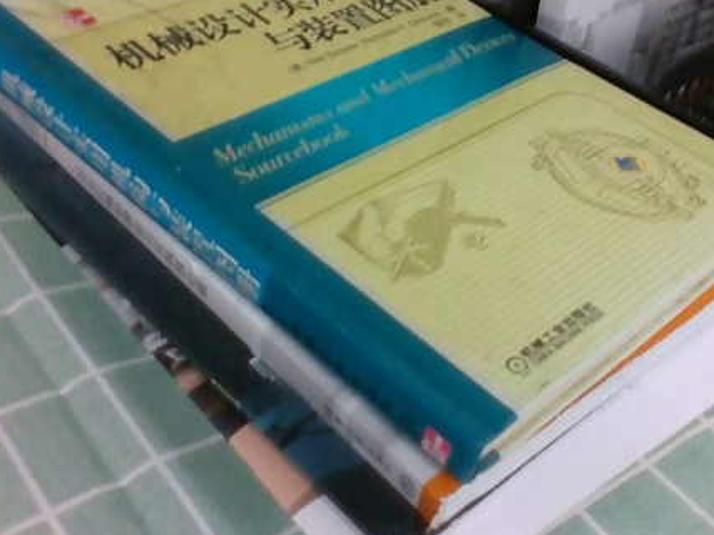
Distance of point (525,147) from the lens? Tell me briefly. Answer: Approximately 0.363 m.
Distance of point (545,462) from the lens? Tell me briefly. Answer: Approximately 0.312 m.
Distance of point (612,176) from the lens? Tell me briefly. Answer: Approximately 0.356 m.
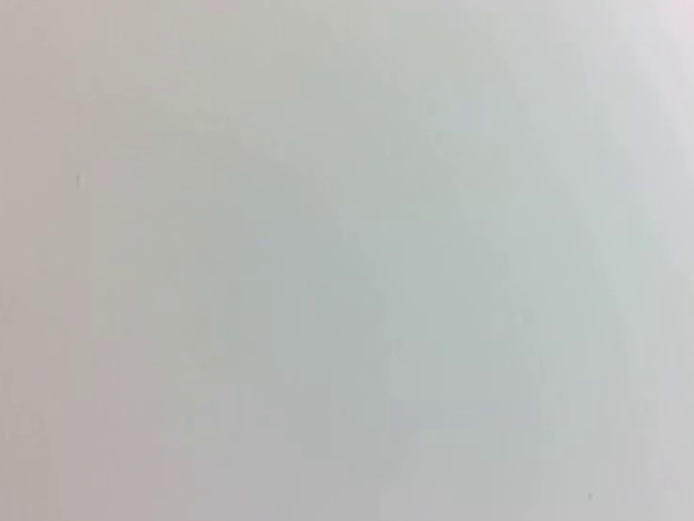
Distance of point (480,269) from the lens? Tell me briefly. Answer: Approximately 0.461 m.
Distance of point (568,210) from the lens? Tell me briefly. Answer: Approximately 0.461 m.
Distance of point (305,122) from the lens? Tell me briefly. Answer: Approximately 0.458 m.
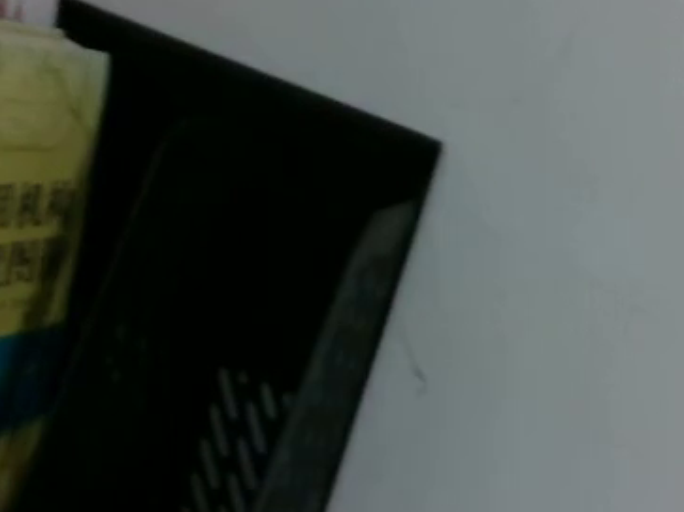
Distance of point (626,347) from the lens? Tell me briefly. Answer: Approximately 0.451 m.
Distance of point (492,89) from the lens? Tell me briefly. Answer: Approximately 0.463 m.
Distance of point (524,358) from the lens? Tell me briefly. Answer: Approximately 0.468 m.
